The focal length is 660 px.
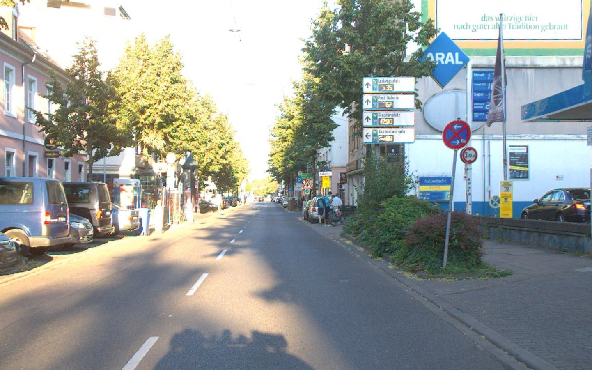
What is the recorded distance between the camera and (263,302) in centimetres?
950

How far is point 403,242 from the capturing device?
14.4 m

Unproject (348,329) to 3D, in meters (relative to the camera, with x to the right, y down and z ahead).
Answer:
(0.62, 1.60, 7.71)

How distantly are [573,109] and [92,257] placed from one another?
17.1 m

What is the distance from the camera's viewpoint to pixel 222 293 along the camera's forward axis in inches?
409

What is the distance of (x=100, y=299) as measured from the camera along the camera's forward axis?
9.86 m

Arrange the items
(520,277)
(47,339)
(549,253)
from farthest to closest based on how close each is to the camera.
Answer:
(549,253) > (520,277) > (47,339)

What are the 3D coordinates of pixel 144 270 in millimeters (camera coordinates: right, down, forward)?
(-3179, 1715, 13860)

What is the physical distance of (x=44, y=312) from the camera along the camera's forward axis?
28.7 feet

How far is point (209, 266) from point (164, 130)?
89.2 feet

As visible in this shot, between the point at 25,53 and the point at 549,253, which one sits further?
the point at 25,53

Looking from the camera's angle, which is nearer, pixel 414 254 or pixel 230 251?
pixel 414 254

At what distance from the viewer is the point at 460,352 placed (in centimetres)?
666

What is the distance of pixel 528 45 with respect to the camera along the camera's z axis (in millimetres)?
36215

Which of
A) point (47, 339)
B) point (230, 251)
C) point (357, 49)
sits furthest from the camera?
point (357, 49)

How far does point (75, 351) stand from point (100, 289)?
4.53 meters

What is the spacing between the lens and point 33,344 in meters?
6.89

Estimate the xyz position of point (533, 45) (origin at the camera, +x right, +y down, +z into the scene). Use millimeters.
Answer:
(12836, -7212, 36218)

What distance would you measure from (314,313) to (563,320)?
3081mm

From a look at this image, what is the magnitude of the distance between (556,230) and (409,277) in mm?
6508

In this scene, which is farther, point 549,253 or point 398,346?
point 549,253

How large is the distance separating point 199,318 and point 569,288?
19.3 ft

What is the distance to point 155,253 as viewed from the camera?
18.1 m
